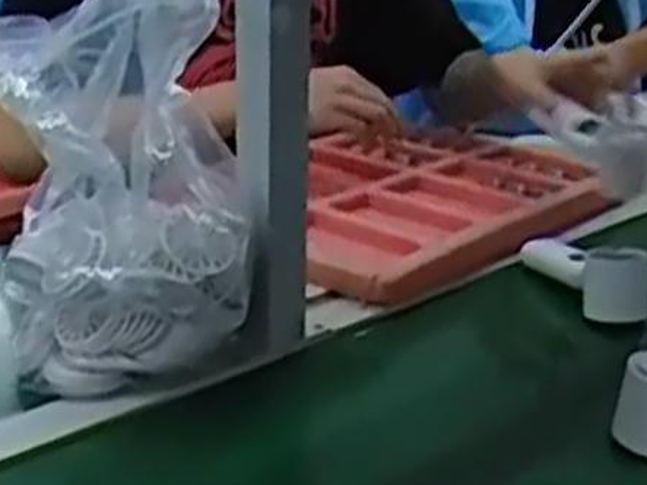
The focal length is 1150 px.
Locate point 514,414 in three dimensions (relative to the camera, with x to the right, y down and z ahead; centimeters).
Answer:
(17.8, 16.0, 106.1)

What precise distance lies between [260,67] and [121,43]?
0.10 m

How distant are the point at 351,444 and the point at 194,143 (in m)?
0.39

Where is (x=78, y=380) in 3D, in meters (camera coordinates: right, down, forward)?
(-0.168, 0.095, 0.806)

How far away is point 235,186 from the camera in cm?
82.8

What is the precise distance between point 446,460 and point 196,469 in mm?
271

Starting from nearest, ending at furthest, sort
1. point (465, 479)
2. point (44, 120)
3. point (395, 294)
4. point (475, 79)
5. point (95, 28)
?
1. point (44, 120)
2. point (95, 28)
3. point (395, 294)
4. point (465, 479)
5. point (475, 79)

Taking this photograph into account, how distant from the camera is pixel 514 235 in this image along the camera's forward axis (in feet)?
3.45

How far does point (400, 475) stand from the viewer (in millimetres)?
1083

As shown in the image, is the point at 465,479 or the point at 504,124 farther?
the point at 504,124

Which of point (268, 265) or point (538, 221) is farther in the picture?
point (538, 221)

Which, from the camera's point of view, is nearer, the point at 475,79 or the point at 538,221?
the point at 538,221

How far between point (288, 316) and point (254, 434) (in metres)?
0.12

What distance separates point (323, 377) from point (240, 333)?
111mm

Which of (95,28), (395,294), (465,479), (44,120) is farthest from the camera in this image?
(465,479)

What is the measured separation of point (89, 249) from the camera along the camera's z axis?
30.81 inches

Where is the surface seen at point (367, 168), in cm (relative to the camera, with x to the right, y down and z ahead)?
(5.0, -8.4, 130.0)

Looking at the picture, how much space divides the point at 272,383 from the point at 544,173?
485 millimetres

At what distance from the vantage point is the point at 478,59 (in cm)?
135.8

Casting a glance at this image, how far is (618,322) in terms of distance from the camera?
950mm

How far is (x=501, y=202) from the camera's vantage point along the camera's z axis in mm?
1157

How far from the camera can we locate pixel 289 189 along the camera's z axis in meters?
0.83

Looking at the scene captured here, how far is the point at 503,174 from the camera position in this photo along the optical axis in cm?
125.2
